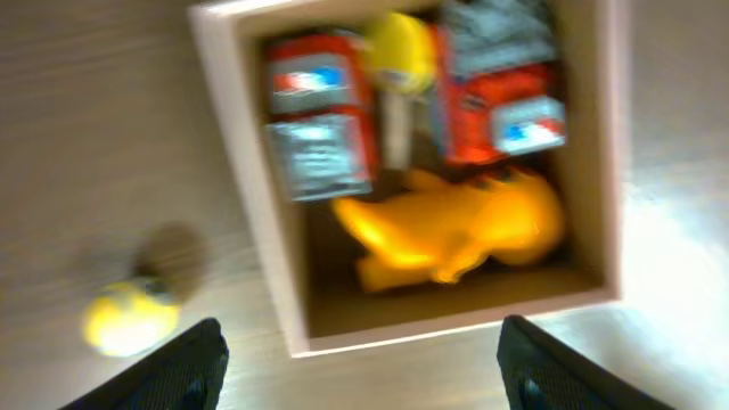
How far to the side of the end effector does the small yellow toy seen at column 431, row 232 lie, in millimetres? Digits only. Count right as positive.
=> 42
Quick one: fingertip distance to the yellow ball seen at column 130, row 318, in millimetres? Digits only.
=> 244
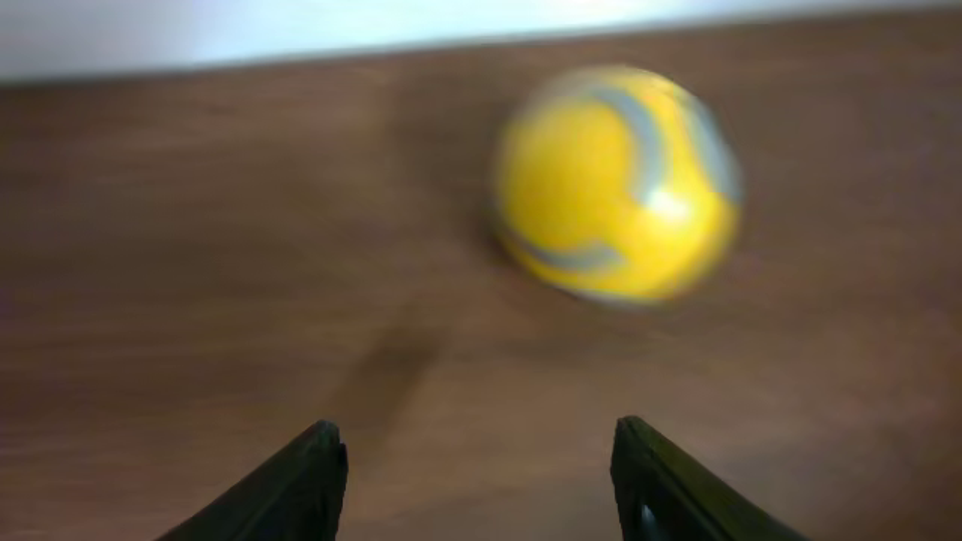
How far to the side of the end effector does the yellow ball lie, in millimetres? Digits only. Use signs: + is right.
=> 32
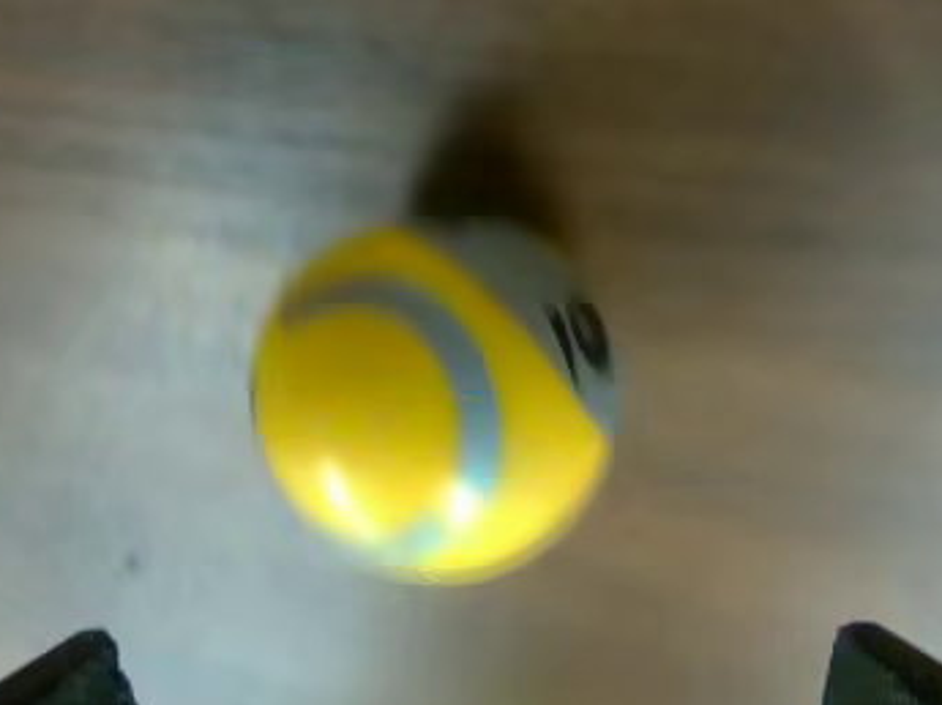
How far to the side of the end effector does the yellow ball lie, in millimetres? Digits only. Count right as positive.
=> -6
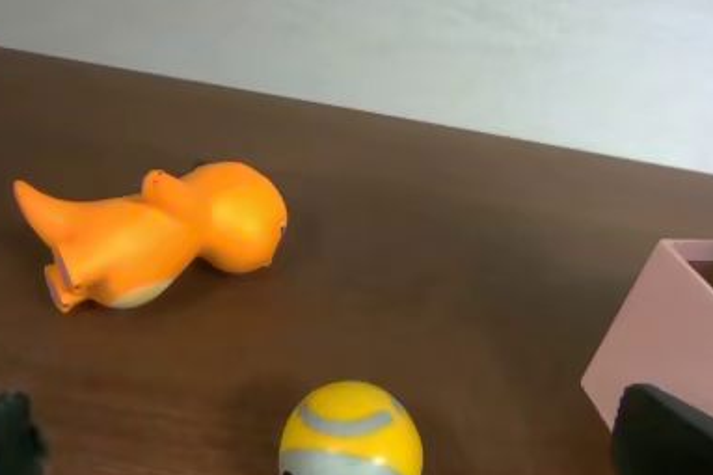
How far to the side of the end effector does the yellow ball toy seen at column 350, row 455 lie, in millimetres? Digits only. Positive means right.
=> 7
